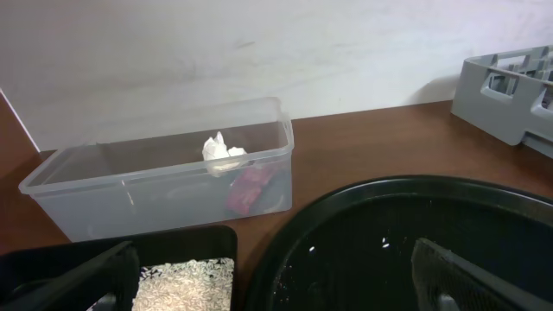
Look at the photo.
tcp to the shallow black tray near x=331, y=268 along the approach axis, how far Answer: About 13 cm.
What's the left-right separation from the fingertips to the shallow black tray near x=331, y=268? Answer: Right: 6 cm.
